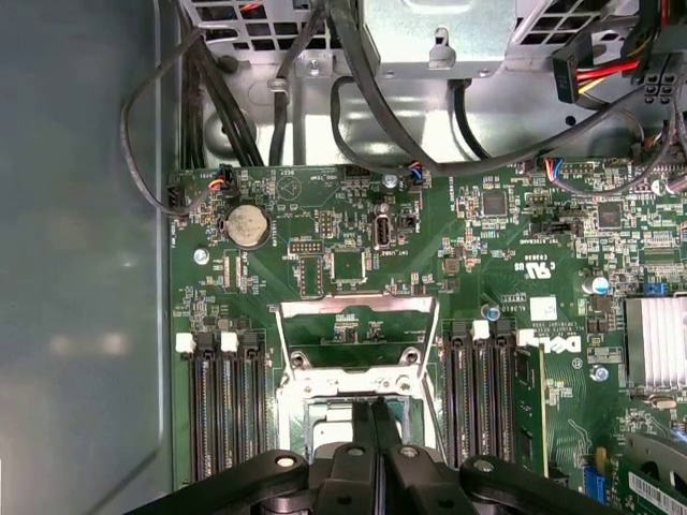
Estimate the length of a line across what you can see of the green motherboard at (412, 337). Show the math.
Physical size ~ 22.2 cm
Edge pixels: (172, 337), (651, 337)
Apparent size = 651 - 172 = 479 px
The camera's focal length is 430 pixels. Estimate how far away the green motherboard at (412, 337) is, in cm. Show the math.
Distance = focal length * physical size / apparent size = 430 * 22.2 / 479 = 19.9 cm
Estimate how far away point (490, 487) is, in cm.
10.0
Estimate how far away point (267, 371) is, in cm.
20.7
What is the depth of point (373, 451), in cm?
11.3
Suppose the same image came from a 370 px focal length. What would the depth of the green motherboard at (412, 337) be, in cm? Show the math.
Distance = focal length * physical size / apparent size = 370 * 22.2 / 479 = 17.1 cm
